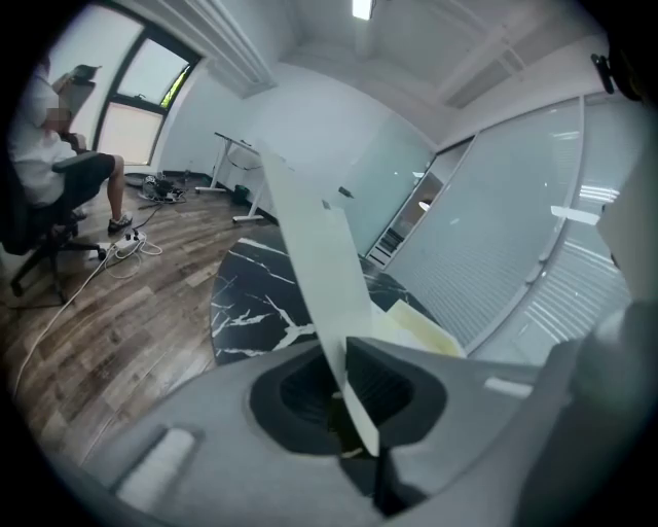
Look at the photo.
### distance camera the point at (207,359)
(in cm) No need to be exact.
About 53 centimeters.

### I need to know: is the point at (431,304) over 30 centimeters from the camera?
Yes.

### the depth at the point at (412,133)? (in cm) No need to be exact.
About 160 centimeters.

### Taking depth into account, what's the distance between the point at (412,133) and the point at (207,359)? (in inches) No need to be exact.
About 116 inches.

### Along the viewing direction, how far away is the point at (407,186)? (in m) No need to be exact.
About 1.91 meters.

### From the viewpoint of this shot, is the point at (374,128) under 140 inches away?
Yes.

